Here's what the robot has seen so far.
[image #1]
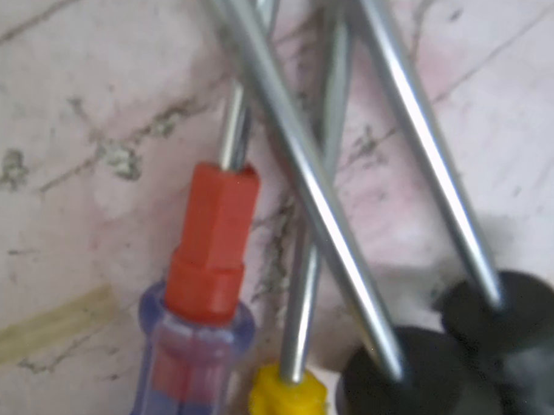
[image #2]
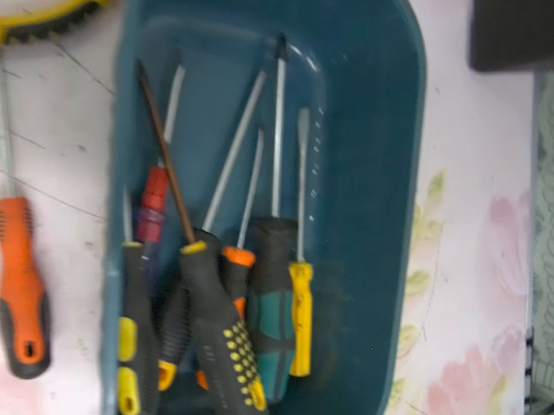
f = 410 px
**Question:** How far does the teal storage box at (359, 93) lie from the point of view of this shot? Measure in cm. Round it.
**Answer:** roughly 28 centimeters

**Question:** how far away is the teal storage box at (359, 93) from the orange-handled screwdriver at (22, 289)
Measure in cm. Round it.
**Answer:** roughly 22 centimeters

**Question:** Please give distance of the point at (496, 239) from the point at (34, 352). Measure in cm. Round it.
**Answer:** roughly 38 centimeters

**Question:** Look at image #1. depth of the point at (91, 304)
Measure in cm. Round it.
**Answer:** roughly 7 centimeters

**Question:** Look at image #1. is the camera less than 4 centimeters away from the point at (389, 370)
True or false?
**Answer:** false

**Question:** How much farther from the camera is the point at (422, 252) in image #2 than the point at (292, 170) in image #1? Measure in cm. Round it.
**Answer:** 28 centimeters

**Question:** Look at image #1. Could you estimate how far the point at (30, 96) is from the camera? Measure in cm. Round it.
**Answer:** roughly 6 centimeters

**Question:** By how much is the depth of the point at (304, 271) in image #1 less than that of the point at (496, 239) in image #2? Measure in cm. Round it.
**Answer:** 32 centimeters

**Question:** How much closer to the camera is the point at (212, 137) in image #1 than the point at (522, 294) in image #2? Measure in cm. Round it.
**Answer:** 36 centimeters

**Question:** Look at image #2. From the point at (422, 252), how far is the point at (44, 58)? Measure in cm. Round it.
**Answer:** roughly 30 centimeters

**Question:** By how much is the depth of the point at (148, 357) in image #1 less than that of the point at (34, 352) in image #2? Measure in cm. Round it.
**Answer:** 11 centimeters

